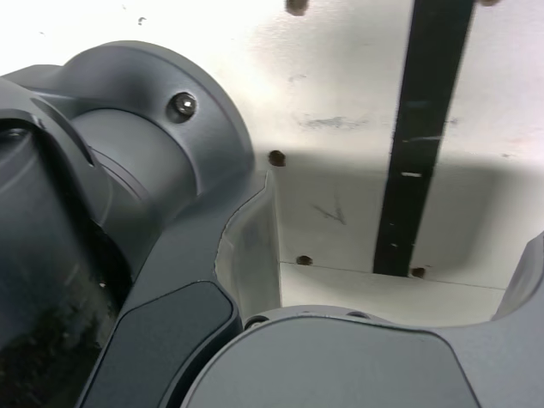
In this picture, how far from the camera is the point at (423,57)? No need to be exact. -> 124 mm
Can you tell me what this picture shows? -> Dark grey robotic gripper parts are seen close up over a scuffed, pale surface with several small round holes and a black strip running across it.
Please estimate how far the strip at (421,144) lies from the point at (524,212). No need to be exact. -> 60 mm
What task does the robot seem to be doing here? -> No clear task; it isn't visibly holding anything.
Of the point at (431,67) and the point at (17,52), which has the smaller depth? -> the point at (431,67)
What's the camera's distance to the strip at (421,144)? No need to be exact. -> 144 mm
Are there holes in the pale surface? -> Yes, several small round ones.
